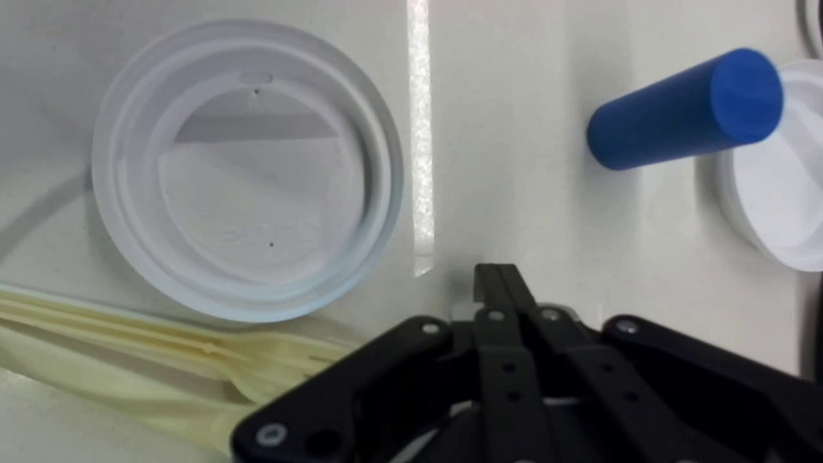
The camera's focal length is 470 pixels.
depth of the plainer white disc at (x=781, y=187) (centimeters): 22.1
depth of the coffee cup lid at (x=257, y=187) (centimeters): 16.5
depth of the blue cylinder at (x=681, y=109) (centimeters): 15.1
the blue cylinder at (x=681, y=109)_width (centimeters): 2.8
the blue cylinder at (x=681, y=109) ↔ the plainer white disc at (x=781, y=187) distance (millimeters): 112
